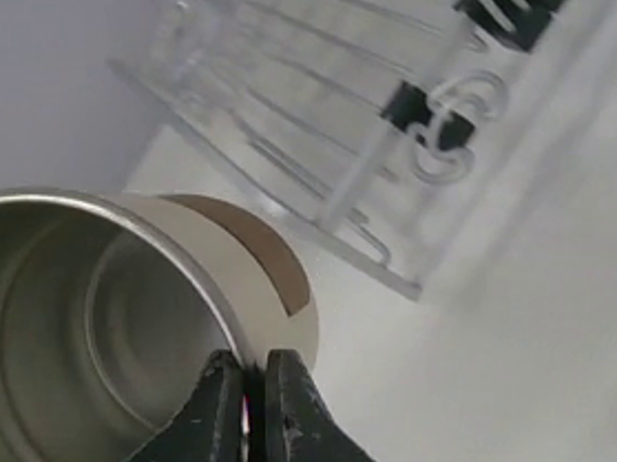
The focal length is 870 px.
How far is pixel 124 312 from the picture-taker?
0.196 metres

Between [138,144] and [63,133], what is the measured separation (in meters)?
0.069

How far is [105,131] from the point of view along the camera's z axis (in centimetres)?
76.7

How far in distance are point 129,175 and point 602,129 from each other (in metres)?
0.502

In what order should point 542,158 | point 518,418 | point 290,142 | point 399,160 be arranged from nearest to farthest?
point 518,418 < point 542,158 < point 399,160 < point 290,142

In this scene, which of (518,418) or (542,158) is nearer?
(518,418)

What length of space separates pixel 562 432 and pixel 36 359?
22.4 centimetres

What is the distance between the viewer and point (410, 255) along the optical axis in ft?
1.449

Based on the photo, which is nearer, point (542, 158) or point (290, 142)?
point (542, 158)

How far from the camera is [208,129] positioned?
658 mm

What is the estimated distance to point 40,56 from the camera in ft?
2.357

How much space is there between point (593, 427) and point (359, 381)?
13.1 centimetres

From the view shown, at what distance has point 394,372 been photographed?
416 mm

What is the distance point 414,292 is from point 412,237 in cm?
3.3

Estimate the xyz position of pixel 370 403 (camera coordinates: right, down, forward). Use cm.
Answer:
(3.0, 8.3, 41.9)

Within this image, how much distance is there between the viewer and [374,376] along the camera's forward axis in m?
0.425

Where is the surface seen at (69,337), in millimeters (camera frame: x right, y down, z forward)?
(-54, 24, 192)

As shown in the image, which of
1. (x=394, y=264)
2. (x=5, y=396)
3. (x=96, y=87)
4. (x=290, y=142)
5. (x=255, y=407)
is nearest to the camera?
(x=255, y=407)

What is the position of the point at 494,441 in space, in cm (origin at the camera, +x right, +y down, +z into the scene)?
(7.7, 8.7, 35.9)

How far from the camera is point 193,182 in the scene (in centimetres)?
64.4

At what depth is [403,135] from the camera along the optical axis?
387 mm

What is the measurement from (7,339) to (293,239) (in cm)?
34.5
